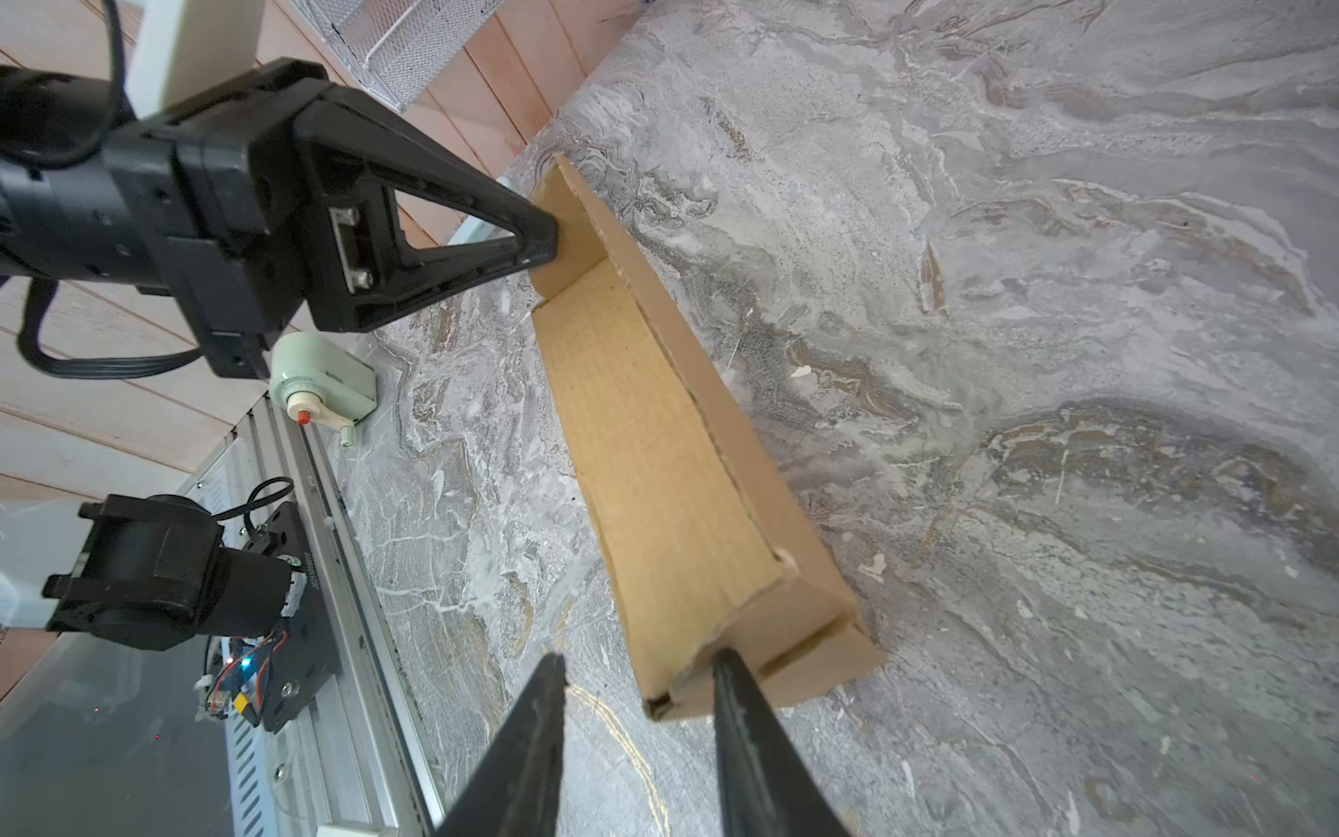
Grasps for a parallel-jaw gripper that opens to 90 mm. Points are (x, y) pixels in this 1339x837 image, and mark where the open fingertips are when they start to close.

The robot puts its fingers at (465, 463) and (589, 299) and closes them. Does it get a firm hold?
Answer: No

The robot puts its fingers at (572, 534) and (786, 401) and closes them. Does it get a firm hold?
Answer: Yes

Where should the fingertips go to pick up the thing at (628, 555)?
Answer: [[557, 476], [739, 348]]

